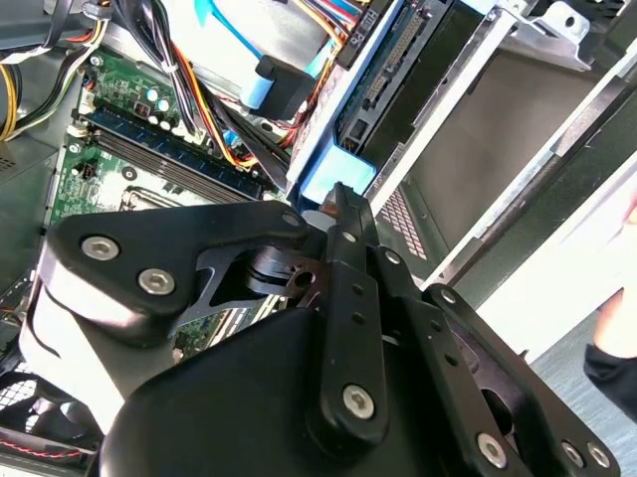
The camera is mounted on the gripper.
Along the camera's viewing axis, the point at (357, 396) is 6.5 centimetres out.
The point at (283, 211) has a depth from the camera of 11.6 centimetres.
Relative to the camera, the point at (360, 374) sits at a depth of 6.9 centimetres.
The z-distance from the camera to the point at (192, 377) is 6.2 centimetres.
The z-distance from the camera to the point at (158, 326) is 6.8 centimetres.
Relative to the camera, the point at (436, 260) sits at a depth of 21.5 centimetres.
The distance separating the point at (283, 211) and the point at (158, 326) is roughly 5.6 centimetres.
